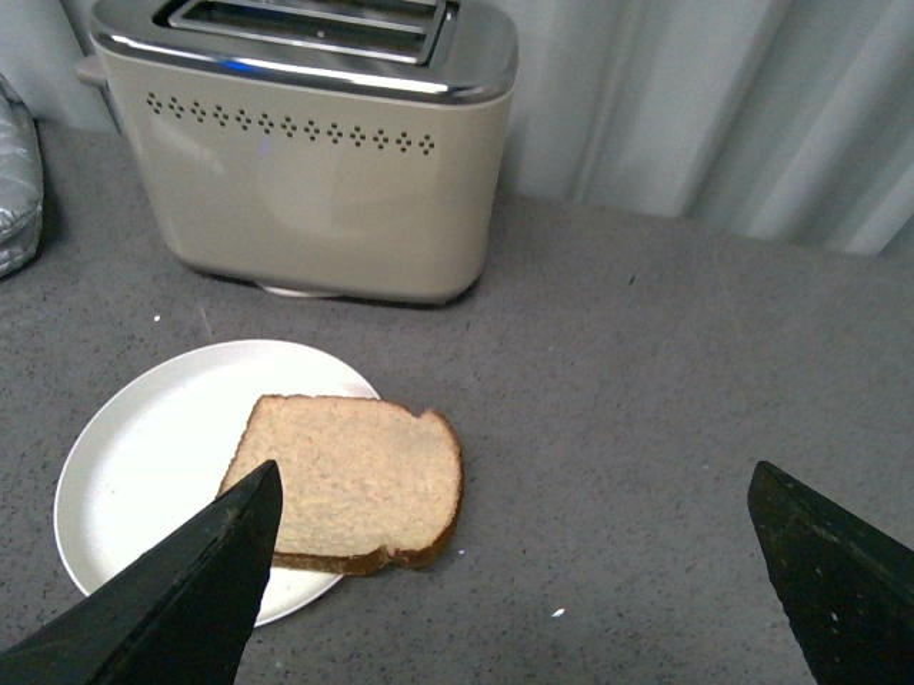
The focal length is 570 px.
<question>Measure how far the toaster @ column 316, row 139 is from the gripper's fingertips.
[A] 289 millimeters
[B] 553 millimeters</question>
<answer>A</answer>
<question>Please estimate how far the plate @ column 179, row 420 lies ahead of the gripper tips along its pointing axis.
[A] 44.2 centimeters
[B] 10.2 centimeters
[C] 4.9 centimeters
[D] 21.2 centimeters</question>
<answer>D</answer>
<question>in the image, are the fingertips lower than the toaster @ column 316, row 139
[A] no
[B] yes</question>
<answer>B</answer>
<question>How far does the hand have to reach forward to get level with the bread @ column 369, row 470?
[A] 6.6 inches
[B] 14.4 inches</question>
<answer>A</answer>
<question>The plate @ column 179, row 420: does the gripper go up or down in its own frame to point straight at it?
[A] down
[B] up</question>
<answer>A</answer>
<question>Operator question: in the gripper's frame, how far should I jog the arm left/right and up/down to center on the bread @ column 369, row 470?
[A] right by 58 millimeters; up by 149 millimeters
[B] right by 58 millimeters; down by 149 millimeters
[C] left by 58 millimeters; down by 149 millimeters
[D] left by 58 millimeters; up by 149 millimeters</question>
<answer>C</answer>
